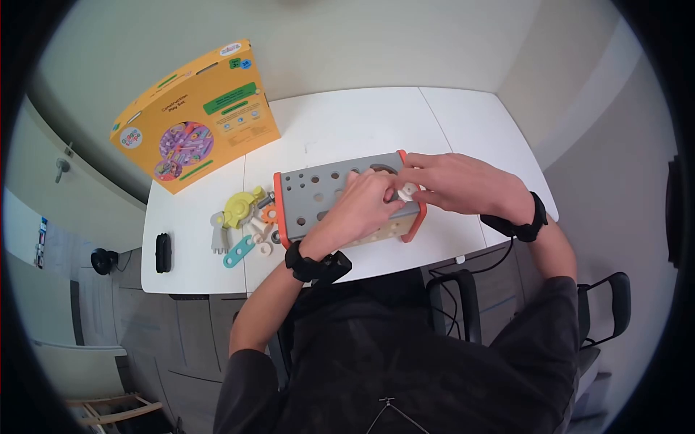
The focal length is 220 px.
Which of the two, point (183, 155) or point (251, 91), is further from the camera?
point (183, 155)

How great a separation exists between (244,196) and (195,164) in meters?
0.199

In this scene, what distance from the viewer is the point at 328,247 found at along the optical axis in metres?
0.284

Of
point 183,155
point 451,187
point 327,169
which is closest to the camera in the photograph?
point 451,187

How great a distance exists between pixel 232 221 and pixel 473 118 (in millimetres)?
840

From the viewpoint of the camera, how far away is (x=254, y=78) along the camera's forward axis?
39.6 centimetres

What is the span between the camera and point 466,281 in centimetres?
45.5

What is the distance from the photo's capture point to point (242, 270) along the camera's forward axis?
1.566 ft

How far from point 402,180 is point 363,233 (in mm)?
88

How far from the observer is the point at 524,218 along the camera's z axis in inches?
8.02

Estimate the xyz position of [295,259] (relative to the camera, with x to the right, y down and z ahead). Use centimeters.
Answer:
(-6.5, 6.3, 28.5)

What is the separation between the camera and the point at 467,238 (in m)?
0.509

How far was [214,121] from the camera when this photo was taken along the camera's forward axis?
1.441 ft

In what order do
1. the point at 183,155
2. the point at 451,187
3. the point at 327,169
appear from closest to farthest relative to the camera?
the point at 451,187
the point at 327,169
the point at 183,155

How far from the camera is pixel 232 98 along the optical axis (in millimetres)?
414

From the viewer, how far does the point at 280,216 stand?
0.353m

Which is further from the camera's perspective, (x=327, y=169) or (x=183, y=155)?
(x=183, y=155)

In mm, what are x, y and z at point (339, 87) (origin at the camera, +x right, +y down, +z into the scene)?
(-13, -360, 572)

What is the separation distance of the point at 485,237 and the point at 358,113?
52.7cm

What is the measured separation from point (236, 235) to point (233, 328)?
26.4cm

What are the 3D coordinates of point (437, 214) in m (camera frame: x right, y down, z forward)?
(0.236, 0.007, 0.527)

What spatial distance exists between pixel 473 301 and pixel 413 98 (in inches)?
26.47

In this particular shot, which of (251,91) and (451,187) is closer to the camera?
(451,187)
